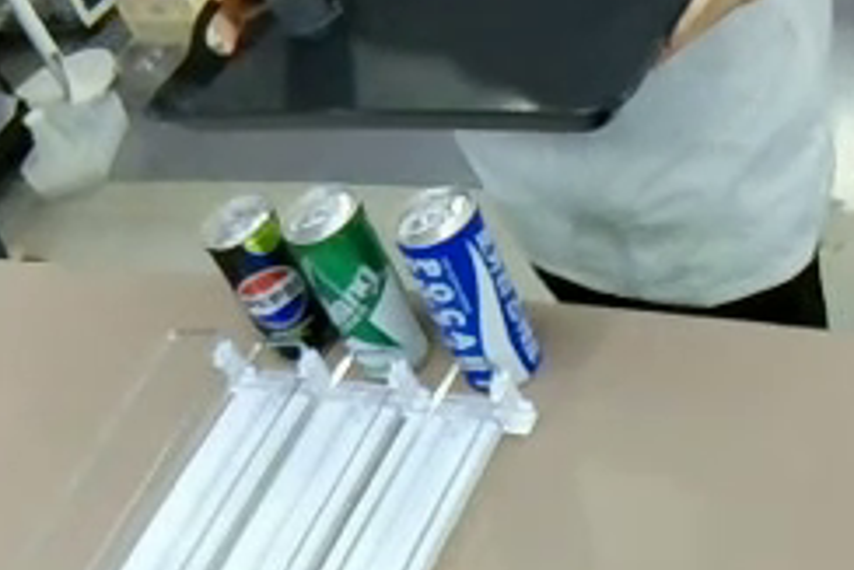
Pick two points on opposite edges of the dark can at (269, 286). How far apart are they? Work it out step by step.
True size ≈ 10.5 cm
Endpoints: (228, 205), (299, 345)
Size in the image = √((299 − 228)² + (345 − 205)²) = 157 px
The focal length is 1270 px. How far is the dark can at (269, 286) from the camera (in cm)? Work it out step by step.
Depth = focal length × true size / size in the image = 1270 × 10.5 / 157 = 84.9 cm
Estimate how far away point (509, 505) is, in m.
0.737
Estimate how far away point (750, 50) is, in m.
0.886
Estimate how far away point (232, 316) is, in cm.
92.1
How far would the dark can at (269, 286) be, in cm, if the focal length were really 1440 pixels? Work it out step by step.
Depth = focal length × true size / size in the image = 1440 × 10.5 / 157 = 96.3 cm
